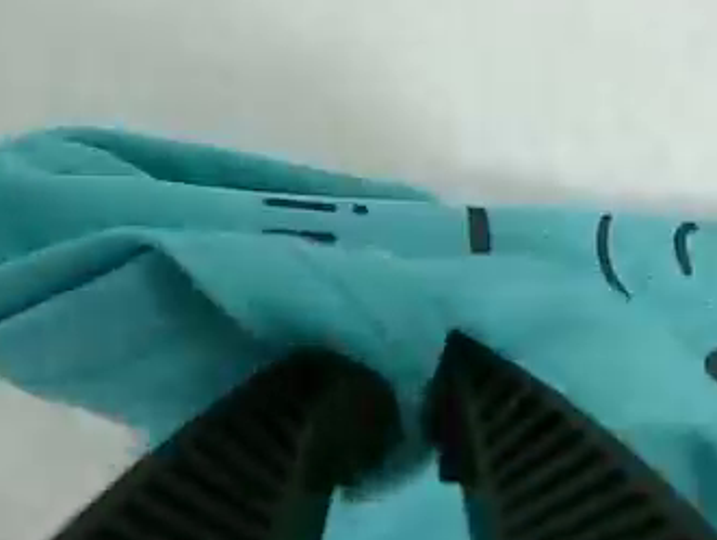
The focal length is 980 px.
Query: does the spot at [362, 402] sit further than 0.09 m away from the lens
Reply YES or NO.
Result: YES.
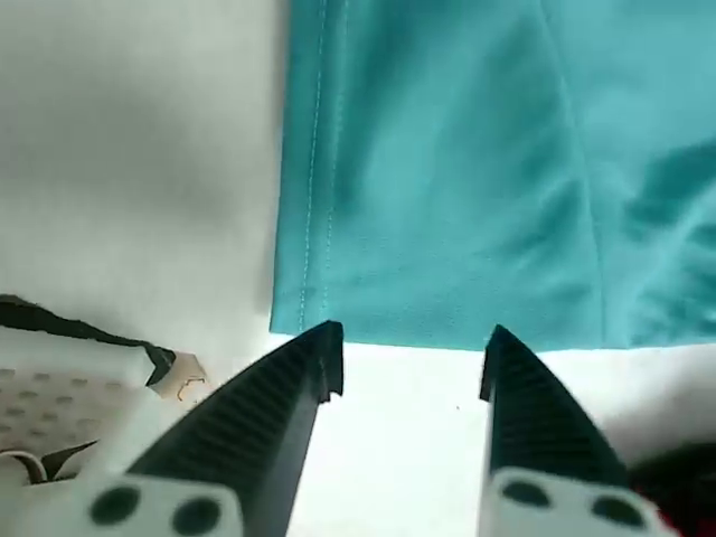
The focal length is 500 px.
Query: does the spot at [680, 115] sit further than 0.07 m away from the lens
Reply YES or NO.
Result: YES.
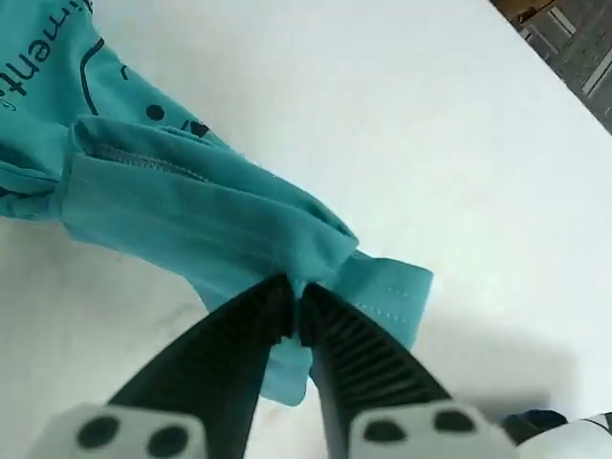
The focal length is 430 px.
Query: does the spot at [358, 380] sit further than 0.2 m away from the lens
Reply YES or NO.
Result: NO.
